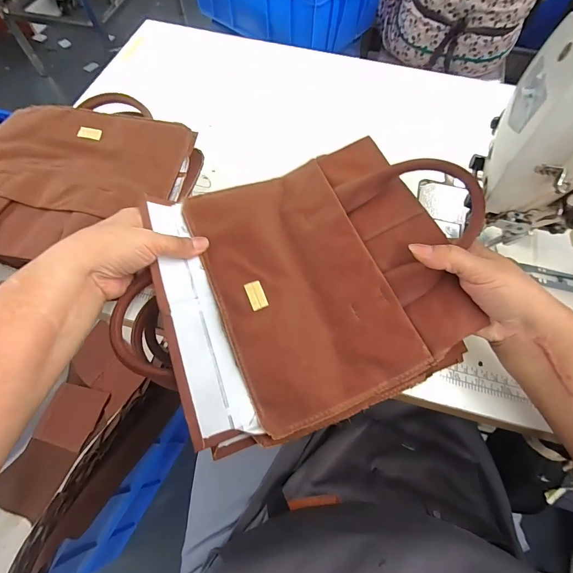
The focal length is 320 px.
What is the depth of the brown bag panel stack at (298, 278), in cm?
30.0
